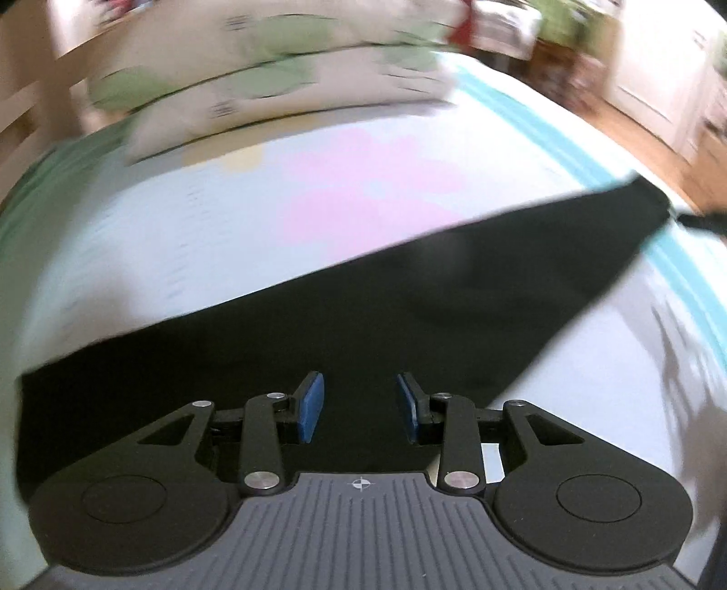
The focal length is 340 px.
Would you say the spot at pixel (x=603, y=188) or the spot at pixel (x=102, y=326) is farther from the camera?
Of the spot at pixel (x=603, y=188) and the spot at pixel (x=102, y=326), the one with the larger depth is the spot at pixel (x=603, y=188).
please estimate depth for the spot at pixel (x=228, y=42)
The spot at pixel (x=228, y=42) has a depth from the camera of 35.6 cm.
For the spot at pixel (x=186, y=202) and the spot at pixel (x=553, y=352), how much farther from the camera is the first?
In this image, the spot at pixel (x=186, y=202) is behind the spot at pixel (x=553, y=352) by roughly 14.4 cm.
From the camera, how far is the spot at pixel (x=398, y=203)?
The spot at pixel (x=398, y=203) appears at a camera distance of 35.2 cm.
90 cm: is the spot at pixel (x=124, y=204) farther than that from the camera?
No.
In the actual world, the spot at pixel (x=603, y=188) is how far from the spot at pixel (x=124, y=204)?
Going straight from the spot at pixel (x=603, y=188) to the spot at pixel (x=124, y=204) covers 71.1 cm.
